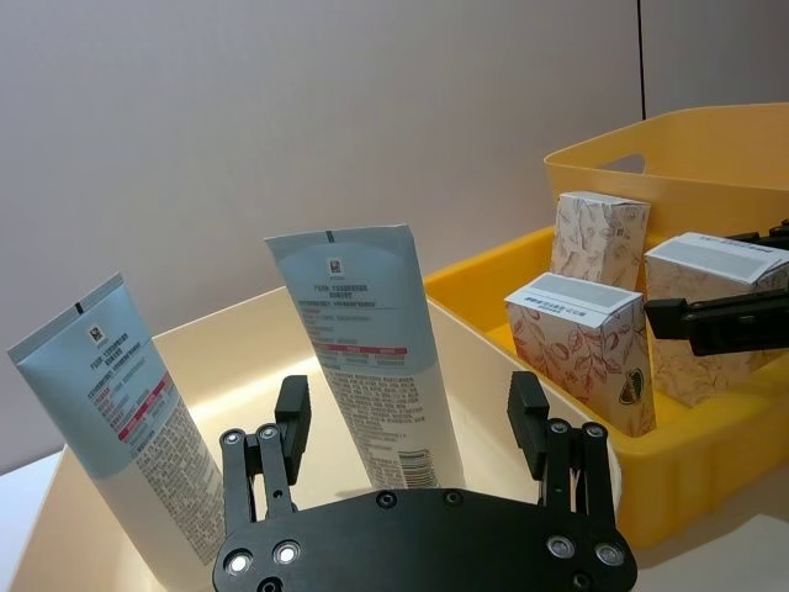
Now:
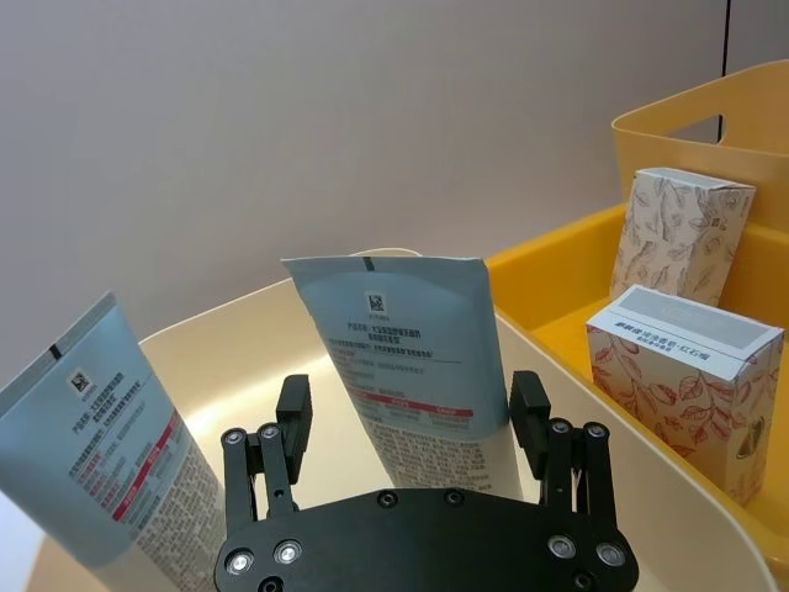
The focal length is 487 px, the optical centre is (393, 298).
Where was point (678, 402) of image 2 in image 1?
[570, 356]
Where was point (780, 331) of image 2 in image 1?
[639, 294]
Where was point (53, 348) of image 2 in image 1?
[77, 305]
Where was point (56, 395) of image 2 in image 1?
[79, 339]
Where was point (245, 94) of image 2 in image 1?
[231, 134]
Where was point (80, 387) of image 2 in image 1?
[96, 338]
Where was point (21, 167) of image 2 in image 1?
[36, 193]
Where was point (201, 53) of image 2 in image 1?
[195, 101]
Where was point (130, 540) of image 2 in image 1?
[130, 458]
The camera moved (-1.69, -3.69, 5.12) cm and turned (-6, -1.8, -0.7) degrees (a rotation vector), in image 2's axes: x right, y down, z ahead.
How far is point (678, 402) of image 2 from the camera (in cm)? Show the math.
Same point in image 1: (570, 356)
Lens distortion: small
Without the rotation = (570, 356) rotated by (6, 1.8, 0.7) degrees = (586, 307)
Shift in y = 307 - 402 = -95 px
Pixels from centre = 307 - 298 = 9 px
Depth = (focal length · move down - pixels from centre · move ahead) / shift = (487 · (-3.69) - 9 · 5.12) / (-95) = (-1797.03 - 46.08) / (-95) = -1843.11 / (-95) = 19.4 cm
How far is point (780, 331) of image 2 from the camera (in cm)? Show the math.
Same point in image 1: (639, 294)
Lens distortion: small
Without the rotation = (639, 294) rotated by (6, 1.8, 0.7) degrees = (660, 245)
Shift in x = 660 - 780 = -120 px
Pixels from centre = 660 - 393 = 267 px
Depth = (focal length · move right - pixels from centre · move ahead) / shift = (487 · (-1.69) - 267 · 5.12) / (-120) = (-823.03 - 1367.04) / (-120) = -2190.07 / (-120) = 18.3 cm
